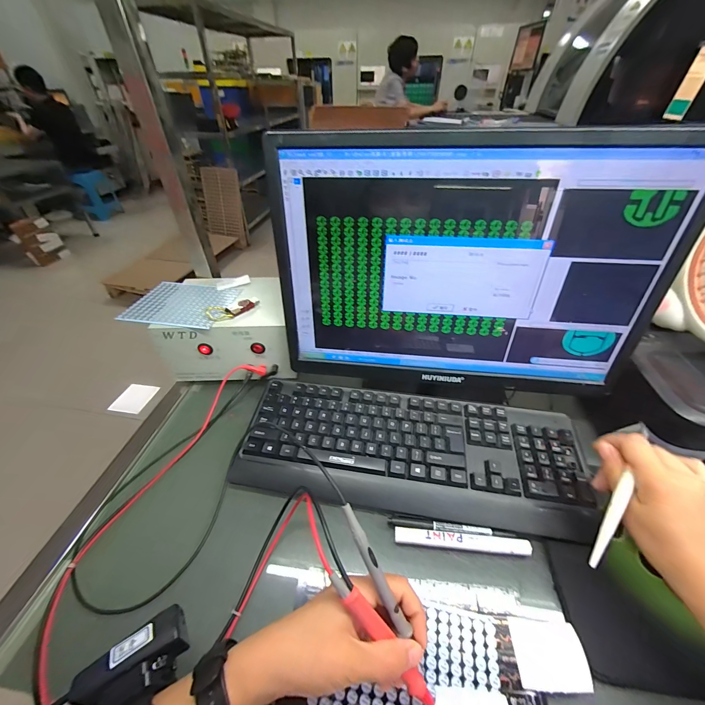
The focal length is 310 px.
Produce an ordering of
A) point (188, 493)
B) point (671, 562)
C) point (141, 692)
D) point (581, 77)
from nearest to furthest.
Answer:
point (141, 692) → point (671, 562) → point (188, 493) → point (581, 77)

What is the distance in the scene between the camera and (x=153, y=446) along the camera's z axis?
44.3 cm

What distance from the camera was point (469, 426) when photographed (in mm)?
416

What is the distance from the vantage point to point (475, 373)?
1.414 ft

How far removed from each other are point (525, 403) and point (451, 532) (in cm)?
25.0

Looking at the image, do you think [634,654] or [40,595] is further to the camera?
[40,595]

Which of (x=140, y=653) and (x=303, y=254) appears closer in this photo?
(x=140, y=653)

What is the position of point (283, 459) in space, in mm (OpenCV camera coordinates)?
(-88, 136, 396)

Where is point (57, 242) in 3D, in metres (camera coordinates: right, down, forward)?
(-1.957, -0.734, 2.065)

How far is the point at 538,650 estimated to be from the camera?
0.27m

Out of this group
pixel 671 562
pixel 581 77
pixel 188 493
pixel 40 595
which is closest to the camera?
pixel 671 562

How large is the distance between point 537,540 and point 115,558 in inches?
18.33

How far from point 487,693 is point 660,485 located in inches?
8.84

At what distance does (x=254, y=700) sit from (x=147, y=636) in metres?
0.10

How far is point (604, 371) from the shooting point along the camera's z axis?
0.40 meters

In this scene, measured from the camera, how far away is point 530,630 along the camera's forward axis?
28.2cm

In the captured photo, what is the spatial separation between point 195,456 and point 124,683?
0.765 ft

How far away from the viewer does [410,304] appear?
1.282 ft

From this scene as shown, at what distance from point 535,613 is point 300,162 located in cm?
49.8

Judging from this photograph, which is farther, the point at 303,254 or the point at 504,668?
the point at 303,254

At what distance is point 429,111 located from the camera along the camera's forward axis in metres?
2.21

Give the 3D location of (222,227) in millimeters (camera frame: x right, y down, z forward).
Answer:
(-981, -945, 2349)

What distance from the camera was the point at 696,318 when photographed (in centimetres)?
38.7
